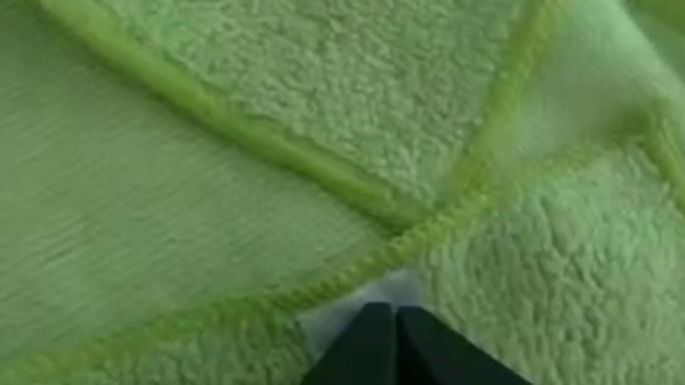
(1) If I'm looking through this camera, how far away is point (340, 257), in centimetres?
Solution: Approx. 10.3 cm.
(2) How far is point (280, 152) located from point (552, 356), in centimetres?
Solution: Approx. 5.2 cm.
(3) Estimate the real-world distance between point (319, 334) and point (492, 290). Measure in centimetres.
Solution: Approx. 2.7 cm.
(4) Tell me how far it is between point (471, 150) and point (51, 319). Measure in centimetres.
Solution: Approx. 6.9 cm.
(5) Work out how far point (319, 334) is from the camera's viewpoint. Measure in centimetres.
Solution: Approx. 9.9 cm.
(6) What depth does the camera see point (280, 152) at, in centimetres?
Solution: Approx. 10.6 cm.
